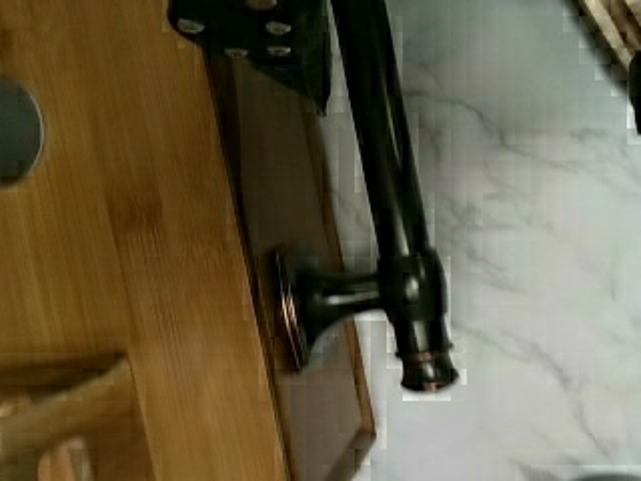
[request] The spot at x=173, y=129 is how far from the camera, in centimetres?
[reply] 22.2 centimetres
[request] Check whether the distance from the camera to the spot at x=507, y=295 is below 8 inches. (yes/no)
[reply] No
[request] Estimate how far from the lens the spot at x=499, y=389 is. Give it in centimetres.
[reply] 32.0 centimetres
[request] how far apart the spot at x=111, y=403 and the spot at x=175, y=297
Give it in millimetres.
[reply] 42 millimetres
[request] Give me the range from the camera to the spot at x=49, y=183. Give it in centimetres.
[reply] 24.0 centimetres
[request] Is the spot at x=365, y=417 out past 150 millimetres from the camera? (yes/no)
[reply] Yes
